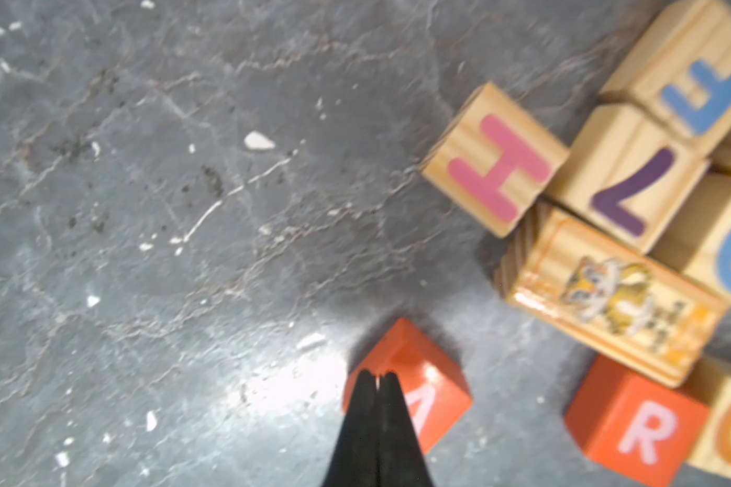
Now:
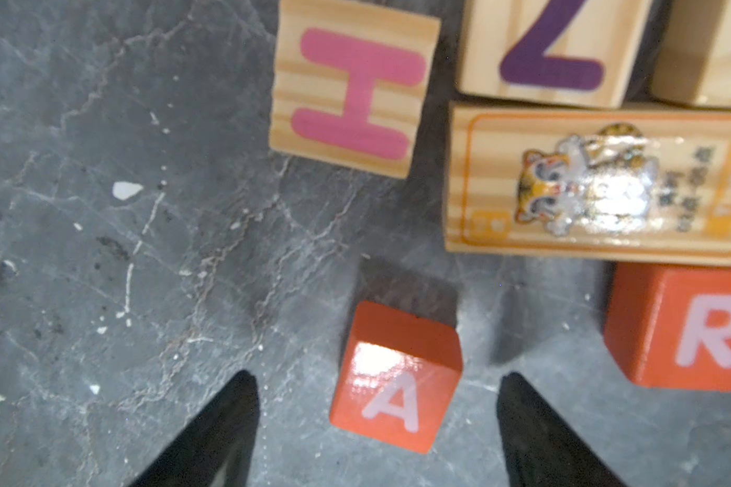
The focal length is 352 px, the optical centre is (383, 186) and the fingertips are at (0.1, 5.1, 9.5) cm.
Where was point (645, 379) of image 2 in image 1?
[595, 454]
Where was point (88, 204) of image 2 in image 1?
[216, 136]
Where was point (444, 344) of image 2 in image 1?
[458, 377]
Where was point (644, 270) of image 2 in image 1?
[619, 371]
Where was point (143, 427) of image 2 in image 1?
[117, 360]
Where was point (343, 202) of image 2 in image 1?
[428, 234]
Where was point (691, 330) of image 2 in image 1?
[636, 425]
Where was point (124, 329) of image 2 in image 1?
[170, 255]
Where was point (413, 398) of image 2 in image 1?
[426, 412]
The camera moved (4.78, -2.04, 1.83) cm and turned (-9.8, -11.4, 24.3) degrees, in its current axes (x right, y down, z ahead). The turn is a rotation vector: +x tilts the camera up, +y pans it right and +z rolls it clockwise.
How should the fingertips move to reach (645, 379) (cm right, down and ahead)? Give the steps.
Same point in image 1: (595, 454)
Lens distortion: small
With the camera's turn undone = (595, 454) rotated by (9.8, 11.4, -24.3) degrees = (770, 279)
Shift in x = 770 - 645 = 125 px
Pixels from centre = 770 - 383 = 387 px
Depth = (focal length * move right - pixels from centre * move ahead) / shift = (352 * 4.78 - 387 * 1.83) / 125 = (1682.56 - 708.21) / 125 = 974.35 / 125 = 7.8 cm
Right of the camera: about 5.8 cm
Down from the camera: about 4.0 cm
From the fingertips = (right, down, depth) - fingertips = (5.8, 4.0, 7.8) - (0.1, 5.1, 9.5) = (5.7, -1.1, -1.7) cm
Would the fingertips close on that exact spot? no
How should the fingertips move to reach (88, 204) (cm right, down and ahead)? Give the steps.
Same point in image 1: (216, 136)
Lens distortion: small
With the camera's turn undone = (216, 136) rotated by (9.8, 11.4, -24.3) degrees = (274, 137)
Shift in x = 274 - 88 = 186 px
Pixels from centre = 274 - 383 = -109 px
Depth = (focal length * move right - pixels from centre * move ahead) / shift = (352 * 4.78 - (-109) * 1.83) / 186 = (1682.56 - (-199.47)) / 186 = 1882.03 / 186 = 10.1 cm
Right of the camera = (x - centre x) * depth / focal length = (88 - 383) * 10.1 / 352 = -8.5 cm
Down from the camera = (y - centre y) * depth / focal length = (204 - 186) * 10.1 / 352 = 0.5 cm
From the fingertips = (right, down, depth) - fingertips = (-8.5, 0.5, 10.1) - (0.1, 5.1, 9.5) = (-8.6, -4.6, 0.6) cm
Would the fingertips close on that exact spot? no
